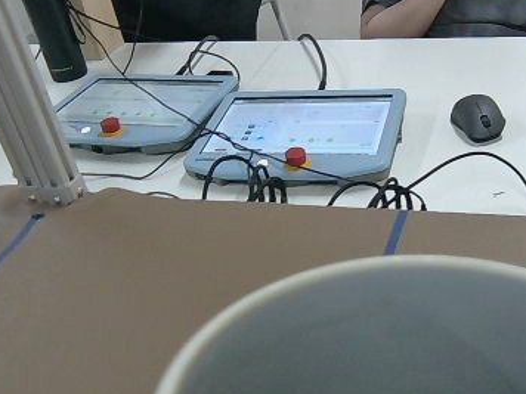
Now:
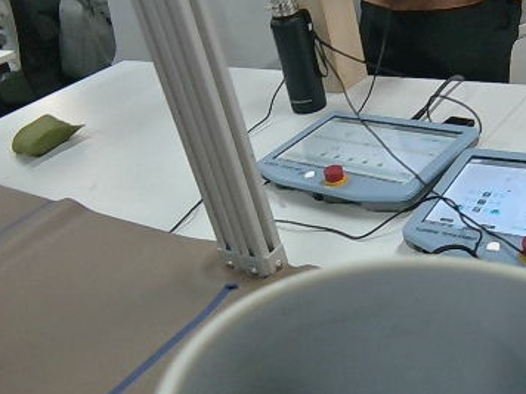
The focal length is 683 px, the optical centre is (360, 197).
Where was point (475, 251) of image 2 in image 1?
[247, 169]
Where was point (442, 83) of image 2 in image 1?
[198, 43]
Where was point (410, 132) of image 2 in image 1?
[176, 85]
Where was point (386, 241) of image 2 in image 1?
[169, 176]
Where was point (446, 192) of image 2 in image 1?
[217, 128]
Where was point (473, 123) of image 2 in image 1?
[232, 73]
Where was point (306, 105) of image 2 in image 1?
[66, 73]
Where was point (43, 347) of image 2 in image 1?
out of view
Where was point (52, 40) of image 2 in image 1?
out of view
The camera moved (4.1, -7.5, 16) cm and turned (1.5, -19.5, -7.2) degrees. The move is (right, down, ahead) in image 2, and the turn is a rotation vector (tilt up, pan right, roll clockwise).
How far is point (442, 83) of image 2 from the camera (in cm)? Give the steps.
Match in image 1: (198, 43)
Lens distortion: small
Corrected for the turn = (198, 43) rotated by (-1.5, 19.5, 7.2) degrees = (452, 60)
Shift in y = 60 − 83 = -23 px
Pixels from centre = 60 − 197 = -137 px
Depth = (focal length × move down − pixels from centre × move ahead) / shift = (683 × (-7.5) − (-137) × 16) / (-23) = (-5122.5 − (-2192)) / (-23) = -2930.5 / (-23) = 127.4 cm
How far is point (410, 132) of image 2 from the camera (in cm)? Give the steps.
Match in image 1: (176, 85)
Lens distortion: small
Corrected for the turn = (176, 85) rotated by (-1.5, 19.5, 7.2) degrees = (426, 99)
Shift in y = 99 − 132 = -33 px
Pixels from centre = 99 − 197 = -98 px
Depth = (focal length × move down − pixels from centre × move ahead) / shift = (683 × (-7.5) − (-98) × 16) / (-33) = (-5122.5 − (-1568)) / (-33) = -3554.5 / (-33) = 107.7 cm
